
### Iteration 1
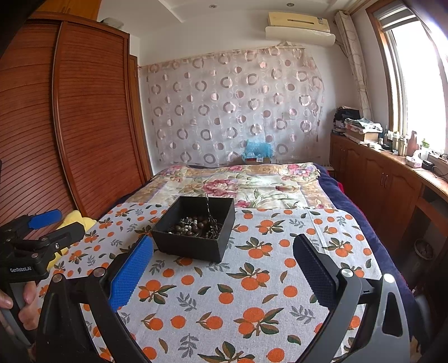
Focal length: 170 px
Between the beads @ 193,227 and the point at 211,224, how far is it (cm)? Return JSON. {"answer_cm": 3.8}
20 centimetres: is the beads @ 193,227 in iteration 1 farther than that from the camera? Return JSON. {"answer": true}

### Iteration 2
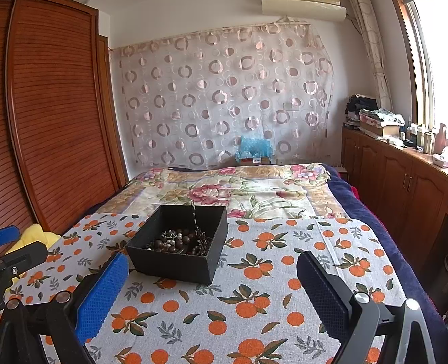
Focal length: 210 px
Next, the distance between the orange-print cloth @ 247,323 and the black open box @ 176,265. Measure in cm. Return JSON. {"answer_cm": 12.1}
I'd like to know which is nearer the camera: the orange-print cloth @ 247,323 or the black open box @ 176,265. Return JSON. {"answer": "orange-print cloth"}
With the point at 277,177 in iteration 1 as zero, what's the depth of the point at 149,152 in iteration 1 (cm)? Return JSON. {"answer_cm": 103.8}
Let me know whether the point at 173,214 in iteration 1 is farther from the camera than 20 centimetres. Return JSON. {"answer": true}
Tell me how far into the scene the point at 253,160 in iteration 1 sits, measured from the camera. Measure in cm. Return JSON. {"answer_cm": 198.9}
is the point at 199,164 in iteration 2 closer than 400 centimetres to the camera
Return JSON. {"answer": true}
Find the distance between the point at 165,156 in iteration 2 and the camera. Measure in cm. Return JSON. {"answer_cm": 227.8}
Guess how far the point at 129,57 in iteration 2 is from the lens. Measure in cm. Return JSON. {"answer_cm": 186.9}
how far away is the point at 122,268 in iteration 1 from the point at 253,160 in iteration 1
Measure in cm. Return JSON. {"answer_cm": 199.7}
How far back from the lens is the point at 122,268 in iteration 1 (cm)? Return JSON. {"answer_cm": 7.0}
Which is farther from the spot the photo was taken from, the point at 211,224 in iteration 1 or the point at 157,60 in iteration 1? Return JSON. {"answer": "point at 157,60 in iteration 1"}
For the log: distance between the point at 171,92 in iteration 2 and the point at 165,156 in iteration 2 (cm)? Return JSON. {"answer_cm": 71.6}
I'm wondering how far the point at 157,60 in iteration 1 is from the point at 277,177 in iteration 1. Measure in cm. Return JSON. {"answer_cm": 217.5}
